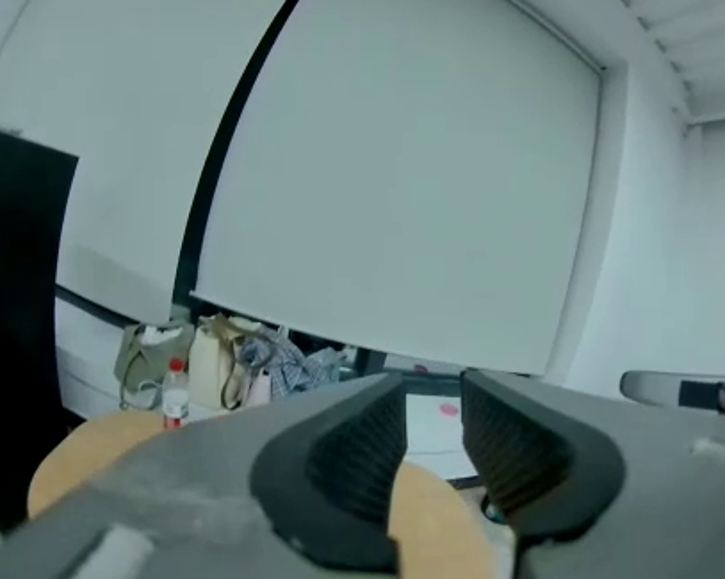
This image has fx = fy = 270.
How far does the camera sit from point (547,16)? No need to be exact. 0.73m
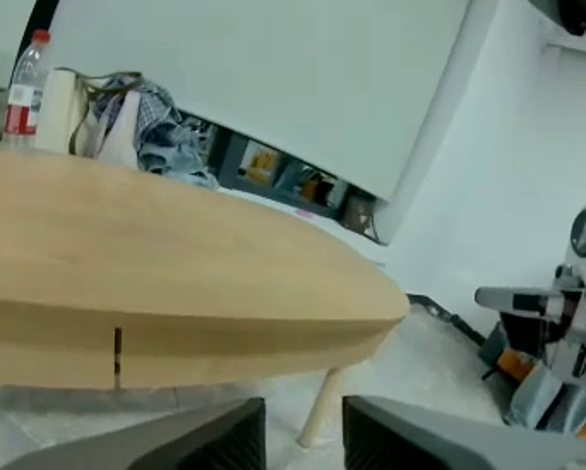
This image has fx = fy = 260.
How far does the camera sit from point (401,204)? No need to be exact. 1.40m
